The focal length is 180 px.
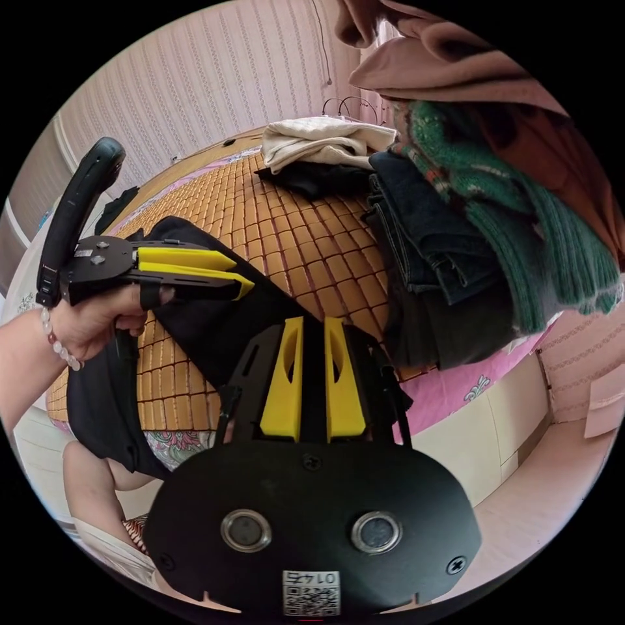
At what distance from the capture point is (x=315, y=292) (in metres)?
0.208

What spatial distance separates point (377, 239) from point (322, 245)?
75mm

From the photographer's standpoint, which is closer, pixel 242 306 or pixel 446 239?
pixel 446 239

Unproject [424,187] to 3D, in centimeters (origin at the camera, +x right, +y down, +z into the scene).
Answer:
(10.7, -12.9, 13.1)

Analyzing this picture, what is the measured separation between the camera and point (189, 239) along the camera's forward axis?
28.6cm

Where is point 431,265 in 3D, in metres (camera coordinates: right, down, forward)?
(0.105, -0.048, 0.140)

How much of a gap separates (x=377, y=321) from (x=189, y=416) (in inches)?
9.11

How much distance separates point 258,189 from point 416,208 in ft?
1.239

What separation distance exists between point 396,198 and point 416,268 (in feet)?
0.245

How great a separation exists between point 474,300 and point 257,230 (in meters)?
0.314

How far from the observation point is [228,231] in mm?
286

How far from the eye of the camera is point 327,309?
0.642ft

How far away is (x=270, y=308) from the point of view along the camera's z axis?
201mm

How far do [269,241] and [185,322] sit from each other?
6.57 inches

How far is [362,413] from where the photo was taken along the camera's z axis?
0.063 meters

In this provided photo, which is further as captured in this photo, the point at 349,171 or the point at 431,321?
the point at 349,171

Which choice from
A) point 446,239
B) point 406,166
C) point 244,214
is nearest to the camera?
point 446,239

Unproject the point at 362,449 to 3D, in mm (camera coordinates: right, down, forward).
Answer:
(15, 40, 47)

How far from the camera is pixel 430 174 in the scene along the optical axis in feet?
0.394

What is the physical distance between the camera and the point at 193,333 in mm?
198

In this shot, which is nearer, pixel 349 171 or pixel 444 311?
pixel 444 311

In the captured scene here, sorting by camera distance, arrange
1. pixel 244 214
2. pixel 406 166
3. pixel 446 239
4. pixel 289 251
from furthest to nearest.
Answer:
pixel 244 214 > pixel 289 251 > pixel 406 166 > pixel 446 239

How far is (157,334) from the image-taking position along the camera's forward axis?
0.210m
